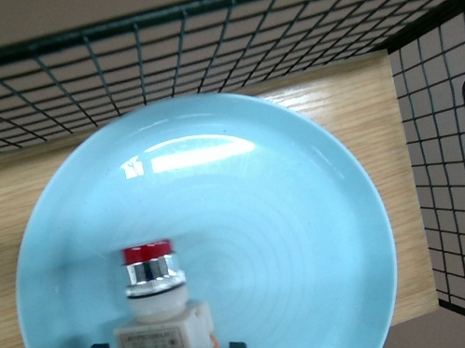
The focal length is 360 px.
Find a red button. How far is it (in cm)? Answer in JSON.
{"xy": [143, 253], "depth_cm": 17.1}
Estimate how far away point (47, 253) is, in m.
0.173
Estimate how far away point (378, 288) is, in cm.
20.3
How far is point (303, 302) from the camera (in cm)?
20.7
